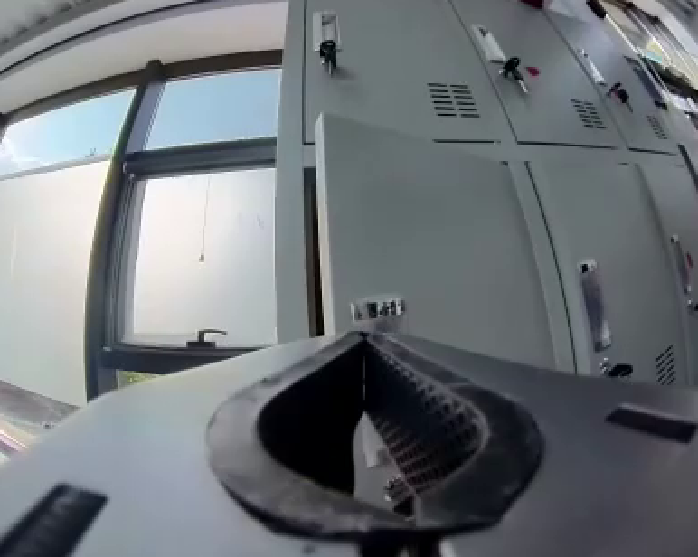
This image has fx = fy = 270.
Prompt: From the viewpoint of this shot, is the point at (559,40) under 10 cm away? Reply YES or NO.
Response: NO

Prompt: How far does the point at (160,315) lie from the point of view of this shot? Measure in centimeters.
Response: 103.8 cm

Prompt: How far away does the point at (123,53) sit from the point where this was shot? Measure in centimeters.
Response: 95.4 cm

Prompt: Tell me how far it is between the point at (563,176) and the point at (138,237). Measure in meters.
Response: 1.456 m

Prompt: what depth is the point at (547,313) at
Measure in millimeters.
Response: 276 mm

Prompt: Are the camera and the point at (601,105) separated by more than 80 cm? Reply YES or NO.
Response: NO

